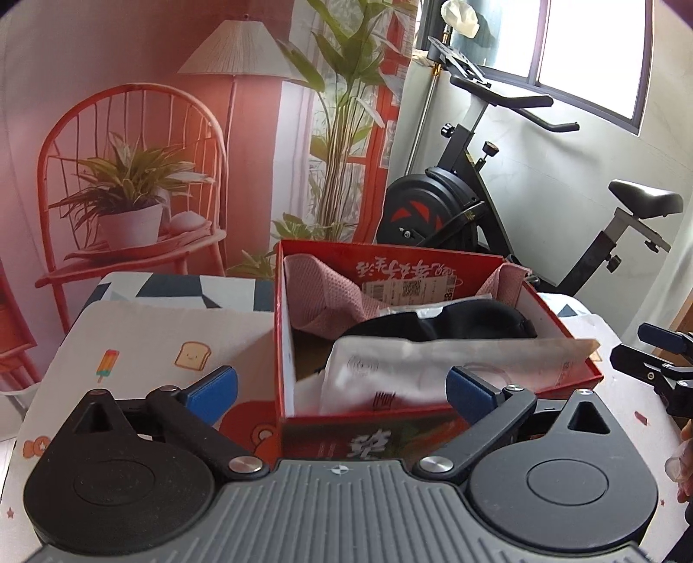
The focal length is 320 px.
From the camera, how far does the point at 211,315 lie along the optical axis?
42.2cm

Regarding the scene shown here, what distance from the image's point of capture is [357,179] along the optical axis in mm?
859

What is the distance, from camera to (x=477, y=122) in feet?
2.931

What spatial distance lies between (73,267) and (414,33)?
1031 mm

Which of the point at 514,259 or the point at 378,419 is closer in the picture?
the point at 378,419

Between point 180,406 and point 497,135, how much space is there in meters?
1.383

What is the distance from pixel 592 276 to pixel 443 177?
67.5 centimetres

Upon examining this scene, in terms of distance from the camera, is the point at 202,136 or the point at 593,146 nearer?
the point at 202,136

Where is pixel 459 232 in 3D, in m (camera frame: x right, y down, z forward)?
(0.411, -0.208, 1.052)

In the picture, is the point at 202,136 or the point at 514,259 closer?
the point at 202,136

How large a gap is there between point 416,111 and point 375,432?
142.1 cm

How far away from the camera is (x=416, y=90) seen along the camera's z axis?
1.191m

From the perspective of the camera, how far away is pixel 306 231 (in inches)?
33.70

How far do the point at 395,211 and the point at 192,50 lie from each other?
97.3 centimetres

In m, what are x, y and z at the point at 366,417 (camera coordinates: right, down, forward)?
(0.015, 0.075, 0.184)

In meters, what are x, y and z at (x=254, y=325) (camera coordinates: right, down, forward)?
(-0.115, 0.043, 0.422)

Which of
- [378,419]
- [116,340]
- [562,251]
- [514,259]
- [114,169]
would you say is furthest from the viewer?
[562,251]

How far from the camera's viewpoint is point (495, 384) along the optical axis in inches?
8.47

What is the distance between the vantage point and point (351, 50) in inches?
24.05

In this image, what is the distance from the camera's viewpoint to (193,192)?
1.997 feet

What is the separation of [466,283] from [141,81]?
0.643 meters

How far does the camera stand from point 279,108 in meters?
0.609

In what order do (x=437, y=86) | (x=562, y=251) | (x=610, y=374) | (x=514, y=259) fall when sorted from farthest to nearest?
(x=437, y=86)
(x=562, y=251)
(x=514, y=259)
(x=610, y=374)
